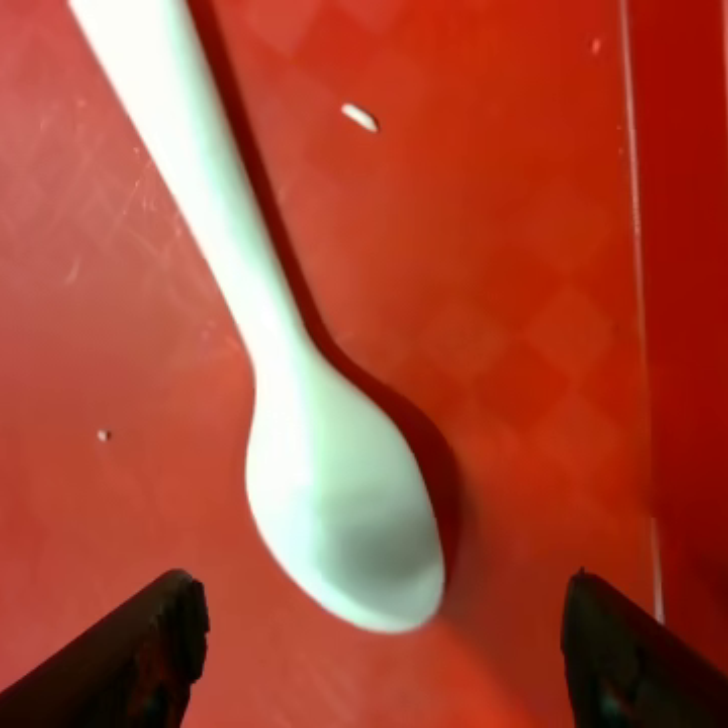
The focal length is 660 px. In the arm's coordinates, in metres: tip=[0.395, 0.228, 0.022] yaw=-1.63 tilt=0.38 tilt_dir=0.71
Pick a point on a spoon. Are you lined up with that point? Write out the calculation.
Spoon: pixel (296, 437)
Spot straight below the gripper: (415, 535)
Offset right in the picture ≈ -0.022 m
Offset up in the picture ≈ 0.017 m
Picture right, in the arm's axes = (cos(yaw), sin(yaw)) = (cos(-1.63), sin(-1.63)) = (-0.059, -0.998)
Picture up, in the arm's axes = (-sin(yaw), cos(yaw)) = (0.998, -0.059)
Move = offset right × picture right + offset up × picture up = -0.022 × (-0.059, -0.998) + 0.017 × (0.998, -0.059) = (0.018, 0.021) m
Target = tip + move = (0.395, 0.228) + (0.018, 0.021) = (0.413, 0.249) m
Distance to move = √(0.018² + 0.021²) = 0.028 m
Lined up (within 0.02 m)? 0.028 ≥ 0.02, so no
